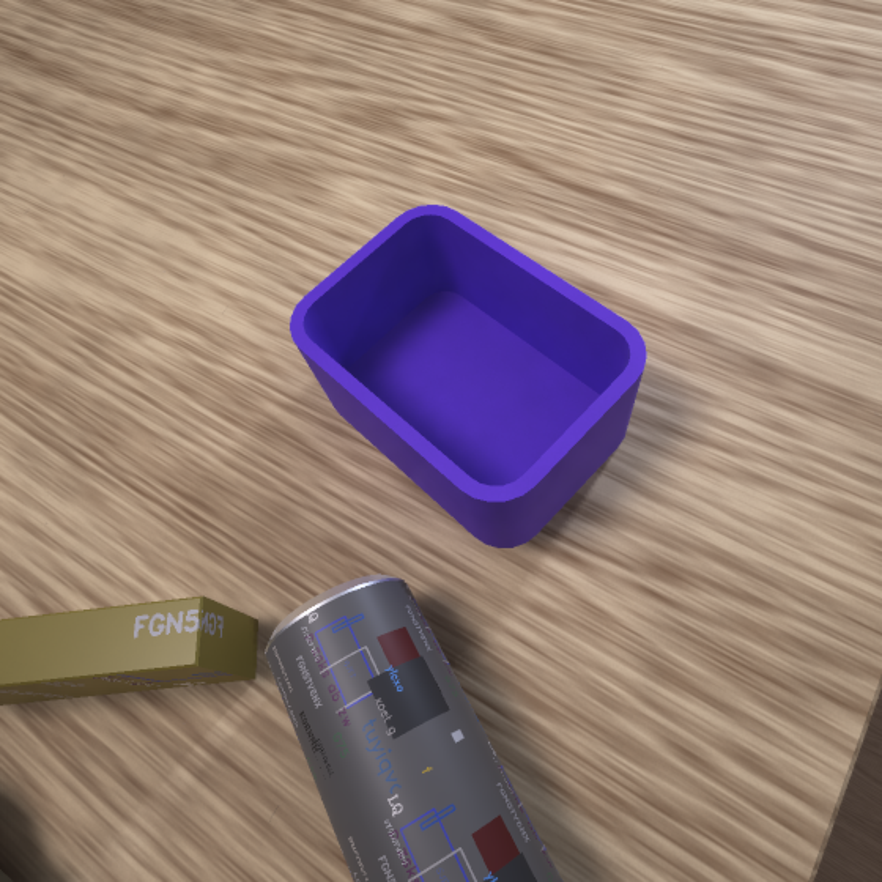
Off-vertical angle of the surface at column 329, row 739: 62°
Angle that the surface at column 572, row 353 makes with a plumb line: 0°
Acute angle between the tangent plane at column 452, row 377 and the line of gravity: 90°
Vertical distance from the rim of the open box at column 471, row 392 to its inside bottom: 49 millimeters
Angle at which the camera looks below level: 64°
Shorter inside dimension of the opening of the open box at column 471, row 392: 74 millimeters
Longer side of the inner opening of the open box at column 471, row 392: 108 millimeters
